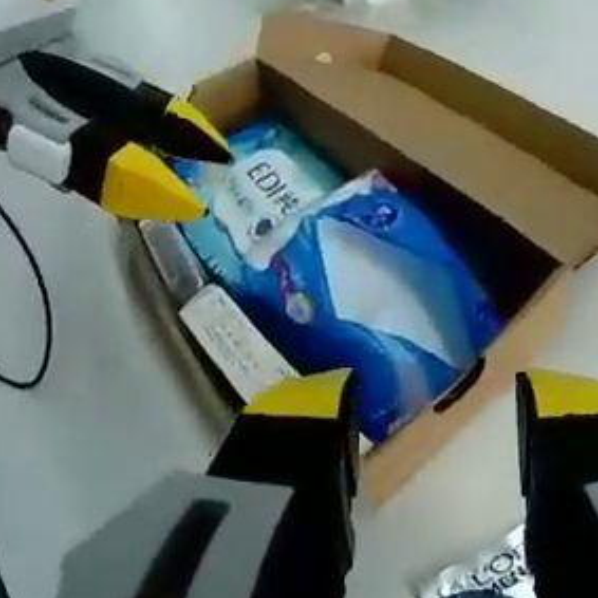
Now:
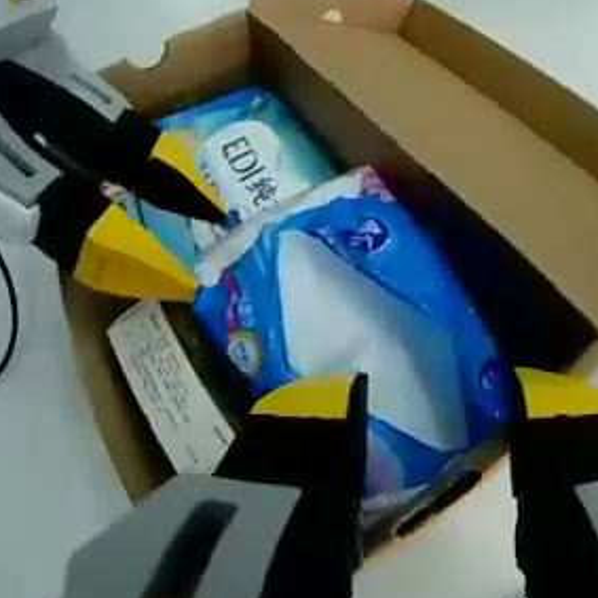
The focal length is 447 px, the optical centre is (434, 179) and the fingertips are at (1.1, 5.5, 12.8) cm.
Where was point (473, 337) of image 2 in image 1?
[468, 281]
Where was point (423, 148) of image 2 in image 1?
[415, 151]
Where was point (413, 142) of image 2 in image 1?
[406, 147]
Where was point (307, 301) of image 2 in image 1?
[342, 266]
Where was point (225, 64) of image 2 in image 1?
[241, 103]
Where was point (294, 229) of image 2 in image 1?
[326, 217]
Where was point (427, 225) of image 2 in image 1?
[424, 207]
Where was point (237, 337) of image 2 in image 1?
[293, 297]
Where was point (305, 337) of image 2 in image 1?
[344, 292]
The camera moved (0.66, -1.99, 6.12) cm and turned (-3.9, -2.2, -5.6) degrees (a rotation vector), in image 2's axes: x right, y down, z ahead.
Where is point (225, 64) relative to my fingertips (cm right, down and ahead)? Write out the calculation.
In image 1: (241, 103)
Lens distortion: too large to triangulate
Depth: about 27.8 cm
Right of the camera: about -14.5 cm
Down from the camera: about -7.9 cm
From the fingertips = (right, down, depth) - fingertips = (-14.5, -7.9, 27.8) - (1.1, 5.5, 12.8) = (-15.6, -13.4, 15.0) cm
If I closed now, would that point be between the fingertips? no
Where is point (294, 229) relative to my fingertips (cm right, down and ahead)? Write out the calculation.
In image 1: (326, 217)
Lens distortion: small
Corrected for the turn = (326, 217) rotated by (3.9, 2.2, 5.6) degrees = (343, 177)
Parallax in y = 177 - 229 = -52 px
Pixels from centre = 177 - 179 = -2 px
Depth = (focal length * move down - pixels from centre * move ahead) / parallax = (447 * (-1.99) - (-2) * 6.12) / (-52) = (-889.53 - (-12.24)) / (-52) = -877.29 / (-52) = 16.9 cm
Right of the camera: about -5.5 cm
Down from the camera: about 2.0 cm
From the fingertips = (right, down, depth) - fingertips = (-5.5, 2.0, 16.9) - (1.1, 5.5, 12.8) = (-6.6, -3.5, 4.1) cm
If I closed now, would that point be between the fingertips? no
